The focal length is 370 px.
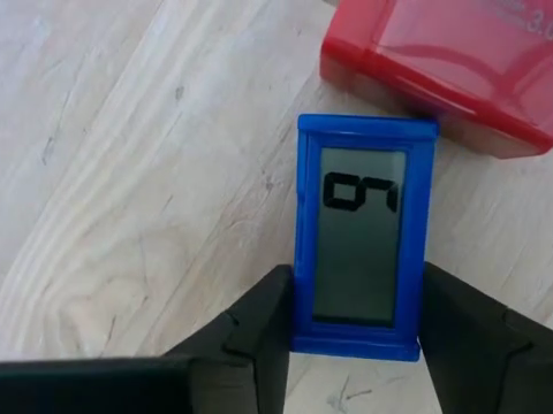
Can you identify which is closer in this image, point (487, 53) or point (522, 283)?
point (487, 53)

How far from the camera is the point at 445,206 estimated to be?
11.7 cm

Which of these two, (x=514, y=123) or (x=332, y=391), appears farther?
(x=332, y=391)

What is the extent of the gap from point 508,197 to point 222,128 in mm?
95

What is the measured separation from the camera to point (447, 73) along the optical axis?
0.256 ft

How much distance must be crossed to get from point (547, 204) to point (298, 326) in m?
0.089

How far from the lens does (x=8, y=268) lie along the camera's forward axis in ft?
0.462

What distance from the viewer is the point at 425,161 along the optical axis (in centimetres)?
8.8

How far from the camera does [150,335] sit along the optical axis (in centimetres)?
13.5

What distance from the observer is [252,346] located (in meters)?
0.062

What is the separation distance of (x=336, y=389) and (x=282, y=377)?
5.4 centimetres

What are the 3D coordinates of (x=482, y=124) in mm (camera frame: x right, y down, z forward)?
(47, -19, 81)

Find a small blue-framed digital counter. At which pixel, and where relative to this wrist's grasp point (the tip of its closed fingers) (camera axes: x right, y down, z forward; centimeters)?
(364, 231), offset (0.1, -1.4, -1.5)

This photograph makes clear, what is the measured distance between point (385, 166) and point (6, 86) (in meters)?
0.129

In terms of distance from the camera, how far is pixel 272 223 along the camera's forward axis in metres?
0.124

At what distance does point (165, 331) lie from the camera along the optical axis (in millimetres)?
134

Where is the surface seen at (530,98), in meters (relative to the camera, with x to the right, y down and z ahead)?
(0.055, -0.024, 0.075)

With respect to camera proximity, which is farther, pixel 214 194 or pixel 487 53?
pixel 214 194
